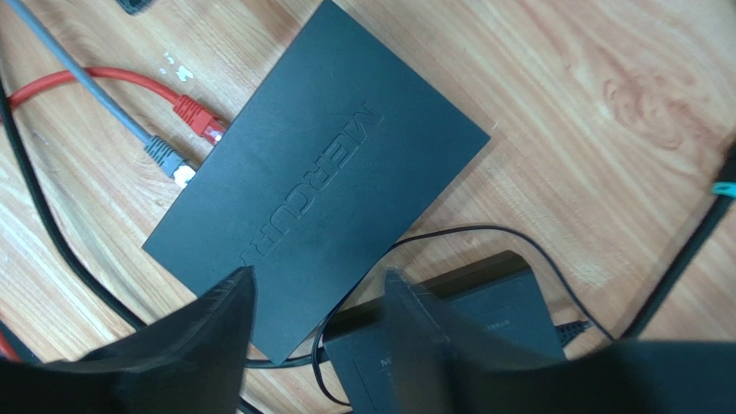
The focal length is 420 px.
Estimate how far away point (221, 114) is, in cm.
23.1
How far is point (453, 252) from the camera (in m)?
0.23
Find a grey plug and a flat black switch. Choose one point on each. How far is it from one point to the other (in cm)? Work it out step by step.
Grey plug: pixel (168, 159), depth ~ 22.3 cm
Flat black switch: pixel (328, 183), depth ~ 20.4 cm
Difference in the image plane ~ 8.7 cm
Depth difference = 22.3 - 20.4 = 1.9 cm
Distance = sqrt(difference in the image plane**2 + depth difference**2) = sqrt(8.7**2 + 1.9**2) = 8.9 cm
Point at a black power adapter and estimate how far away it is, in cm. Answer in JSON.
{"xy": [509, 311], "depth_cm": 18.9}
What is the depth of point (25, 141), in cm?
25.3
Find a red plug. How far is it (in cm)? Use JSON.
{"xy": [199, 118], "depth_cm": 21.7}
